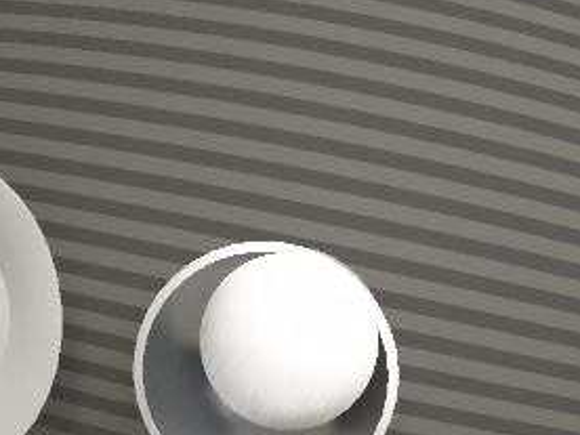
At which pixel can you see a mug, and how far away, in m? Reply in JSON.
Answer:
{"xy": [263, 375], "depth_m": 0.292}

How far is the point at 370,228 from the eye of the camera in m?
0.296

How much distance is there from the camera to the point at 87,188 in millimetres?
308

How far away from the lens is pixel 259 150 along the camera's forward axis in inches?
11.88

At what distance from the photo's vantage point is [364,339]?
0.289 metres

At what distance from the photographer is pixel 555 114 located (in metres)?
0.291
